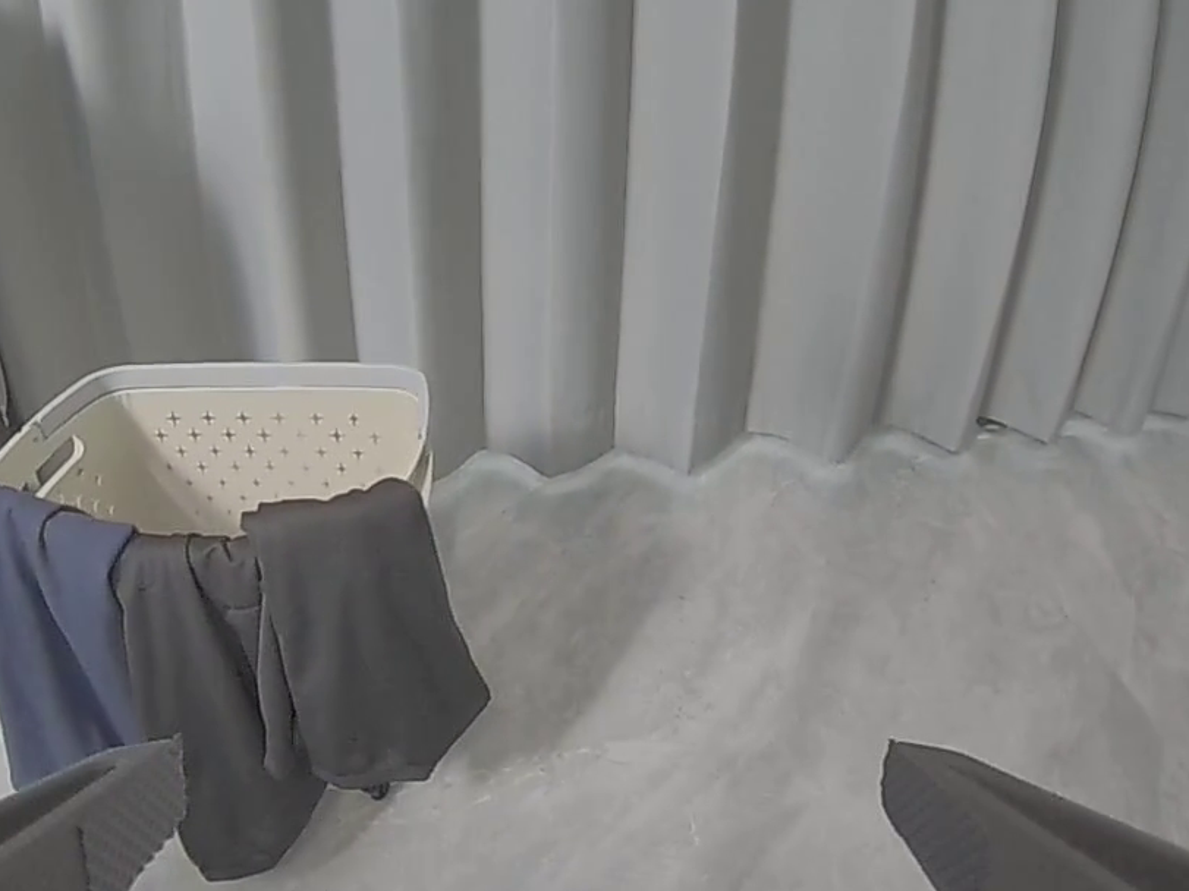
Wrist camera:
Pushing the basket at pixel (154, 443) to the blue garment at pixel (28, 560) moves it, in depth from the camera, closer
For the basket at pixel (154, 443) to get to the dark garment at pixel (389, 686), it must be dragged across the image to the right.
To reach the dark garment at pixel (389, 686), the blue garment at pixel (28, 560) would have to move horizontally in the image, toward the right.
the on-screen vertical direction for getting the basket at pixel (154, 443) to the dark garment at pixel (389, 686) is down
